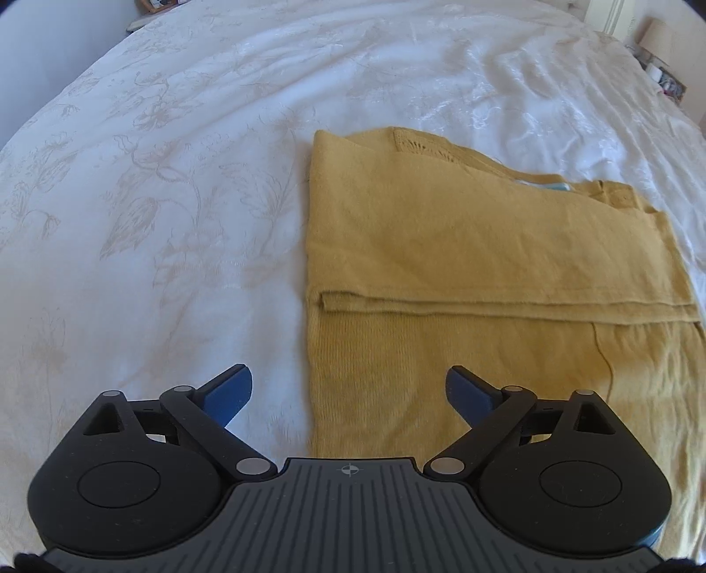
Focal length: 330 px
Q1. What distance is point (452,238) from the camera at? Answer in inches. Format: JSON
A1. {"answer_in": 8.7}

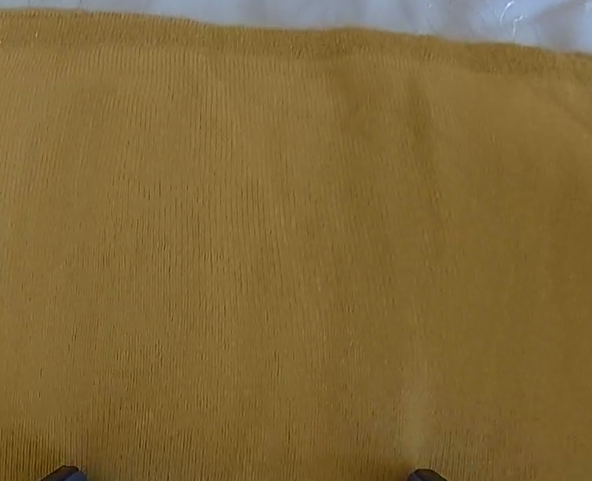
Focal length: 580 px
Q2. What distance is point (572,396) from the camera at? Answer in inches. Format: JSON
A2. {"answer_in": 6.0}

